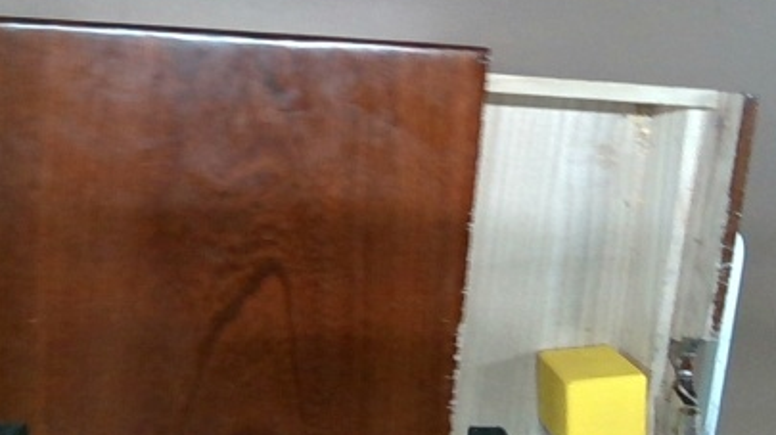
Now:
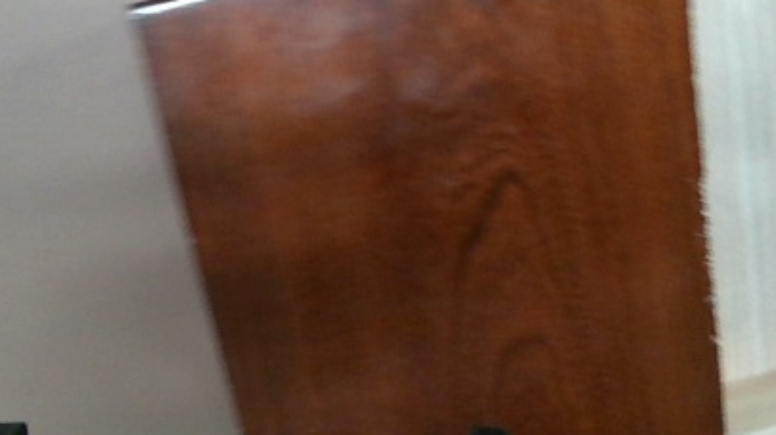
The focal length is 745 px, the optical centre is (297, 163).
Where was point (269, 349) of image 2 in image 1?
[8, 367]
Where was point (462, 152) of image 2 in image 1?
[233, 233]
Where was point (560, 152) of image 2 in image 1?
[326, 259]
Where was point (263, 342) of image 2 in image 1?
[5, 358]
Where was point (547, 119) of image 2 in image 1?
[320, 225]
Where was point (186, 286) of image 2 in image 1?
hidden
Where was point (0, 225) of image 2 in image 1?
out of view
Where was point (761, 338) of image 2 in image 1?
out of view
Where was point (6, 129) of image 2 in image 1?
out of view
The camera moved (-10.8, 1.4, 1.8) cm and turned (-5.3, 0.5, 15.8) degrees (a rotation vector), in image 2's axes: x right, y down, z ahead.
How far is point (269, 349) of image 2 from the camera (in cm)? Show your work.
In image 1: (8, 367)
Lens distortion: small
With the camera's turn undone = (8, 367) rotated by (5.3, -0.5, -15.8) degrees = (64, 365)
Disparity in x = 64 − 269 = -205 px
Pixels from centre = 64 − 297 = -233 px
Depth = (focal length × move right − pixels from centre × move ahead) ÷ disparity = (745 × (-10.8) − (-233) × 1.8) ÷ (-205) = (-8046 − (-419.4)) ÷ (-205) = -7626.6 ÷ (-205) = 37.2 cm
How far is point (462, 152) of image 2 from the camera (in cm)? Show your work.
In image 1: (233, 233)
Lens distortion: small
With the camera's turn undone = (233, 233) rotated by (5.3, -0.5, -15.8) degrees = (239, 180)
Disparity in x = 239 − 462 = -223 px
Pixels from centre = 239 − 297 = -58 px
Depth = (focal length × move right − pixels from centre × move ahead) ÷ disparity = (745 × (-10.8) − (-58) × 1.8) ÷ (-223) = (-8046 − (-104.4)) ÷ (-223) = -7941.6 ÷ (-223) = 35.6 cm
